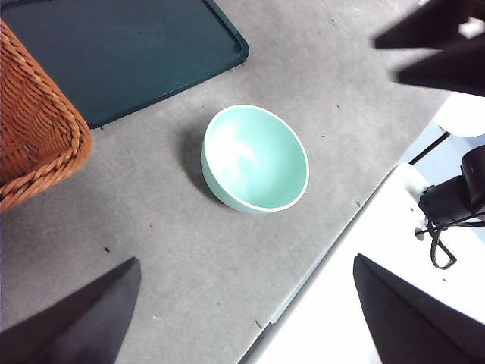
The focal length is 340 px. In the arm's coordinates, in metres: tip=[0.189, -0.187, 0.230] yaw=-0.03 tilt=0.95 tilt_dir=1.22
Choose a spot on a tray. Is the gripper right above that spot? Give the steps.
Tray: pixel (121, 53)
Where the gripper would land: (149, 334)
Gap right in the picture ≈ -0.075 m
Gap up in the picture ≈ 0.283 m
Picture right, in the arm's axes = (cos(yaw), sin(yaw)) = (cos(-0.03), sin(-0.03)) = (1.000, -0.030)
Picture up, in the arm's axes = (-sin(yaw), cos(yaw)) = (0.030, 1.000)
Move = gap right × picture right + gap up × picture up = -0.075 × (1.000, -0.030) + 0.283 × (0.030, 1.000) = (-0.067, 0.285) m
Goal = tip + move = (0.189, -0.187) + (-0.067, 0.285) = (0.122, 0.098) m
Distance to move = √((-0.067)² + 0.285²) = 0.293 m
Lined up (within 0.02 m)? 0.293 ≥ 0.02, so no
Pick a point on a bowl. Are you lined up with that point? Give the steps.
Bowl: pixel (255, 158)
Where the gripper would land: (149, 334)
Gap right in the picture ≈ 0.097 m
Gap up in the picture ≈ 0.199 m
Picture right, in the arm's axes = (cos(yaw), sin(yaw)) = (cos(-0.03), sin(-0.03)) = (1.000, -0.030)
Picture up, in the arm's axes = (-sin(yaw), cos(yaw)) = (0.030, 1.000)
Move = gap right × picture right + gap up × picture up = 0.097 × (1.000, -0.030) + 0.199 × (0.030, 1.000) = (0.103, 0.196) m
Goal = tip + move = (0.189, -0.187) + (0.103, 0.196) = (0.292, 0.009) m
Distance to move = √(0.103² + 0.196²) = 0.221 m
Lined up (within 0.02 m)? 0.221 ≥ 0.02, so no
